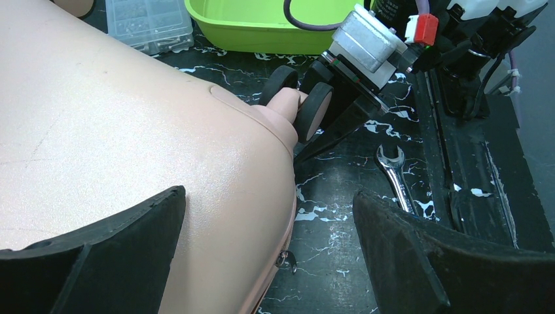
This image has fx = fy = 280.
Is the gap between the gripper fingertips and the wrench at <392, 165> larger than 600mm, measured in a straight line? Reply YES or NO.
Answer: NO
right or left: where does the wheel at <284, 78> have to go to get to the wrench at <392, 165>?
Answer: right
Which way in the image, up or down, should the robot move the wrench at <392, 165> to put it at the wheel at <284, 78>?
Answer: up
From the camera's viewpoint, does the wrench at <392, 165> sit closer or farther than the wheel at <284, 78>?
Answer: farther
